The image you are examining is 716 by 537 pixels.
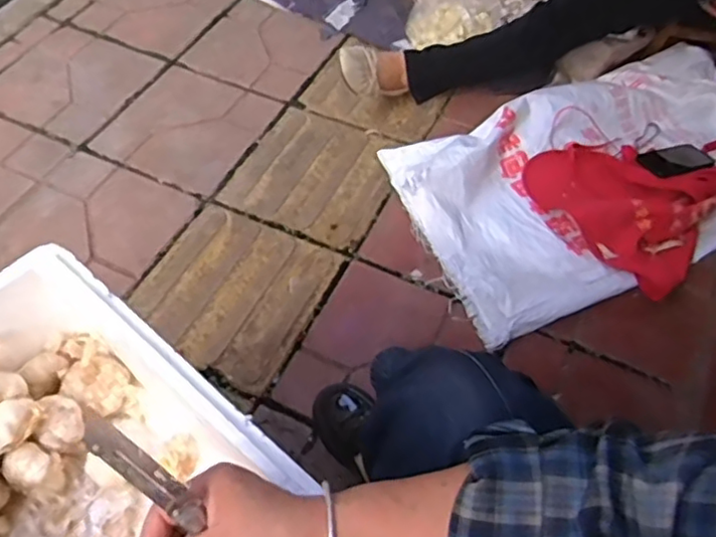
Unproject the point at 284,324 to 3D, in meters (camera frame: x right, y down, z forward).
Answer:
(-0.122, 0.092, 1.048)

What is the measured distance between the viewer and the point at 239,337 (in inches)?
40.80

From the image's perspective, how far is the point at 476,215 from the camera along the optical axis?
3.847 ft

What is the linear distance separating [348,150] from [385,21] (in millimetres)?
450

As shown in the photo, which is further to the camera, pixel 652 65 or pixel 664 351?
pixel 652 65

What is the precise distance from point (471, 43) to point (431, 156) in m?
0.329

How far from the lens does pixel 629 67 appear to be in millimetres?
1371

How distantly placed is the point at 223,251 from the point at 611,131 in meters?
0.839

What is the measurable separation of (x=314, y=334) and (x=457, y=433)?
0.599 m

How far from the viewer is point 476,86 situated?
1368 mm

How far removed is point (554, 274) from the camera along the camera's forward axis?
109.5 centimetres

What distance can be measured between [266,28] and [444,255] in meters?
0.770

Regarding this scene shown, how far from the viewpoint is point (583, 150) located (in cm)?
122.5

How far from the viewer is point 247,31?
4.919ft

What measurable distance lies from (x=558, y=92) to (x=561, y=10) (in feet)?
0.616

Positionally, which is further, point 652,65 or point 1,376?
point 652,65

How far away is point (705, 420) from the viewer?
0.982 meters

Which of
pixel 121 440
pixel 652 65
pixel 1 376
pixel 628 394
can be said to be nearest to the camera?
pixel 121 440

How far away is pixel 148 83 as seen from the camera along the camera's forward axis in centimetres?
138.9

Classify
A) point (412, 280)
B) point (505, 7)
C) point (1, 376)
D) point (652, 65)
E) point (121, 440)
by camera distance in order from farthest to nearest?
1. point (505, 7)
2. point (652, 65)
3. point (412, 280)
4. point (1, 376)
5. point (121, 440)

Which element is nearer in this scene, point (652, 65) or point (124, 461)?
point (124, 461)

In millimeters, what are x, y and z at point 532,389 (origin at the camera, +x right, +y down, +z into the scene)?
(138, 96, 493)

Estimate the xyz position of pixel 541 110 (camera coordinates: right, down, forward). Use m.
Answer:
(0.370, -0.319, 1.238)
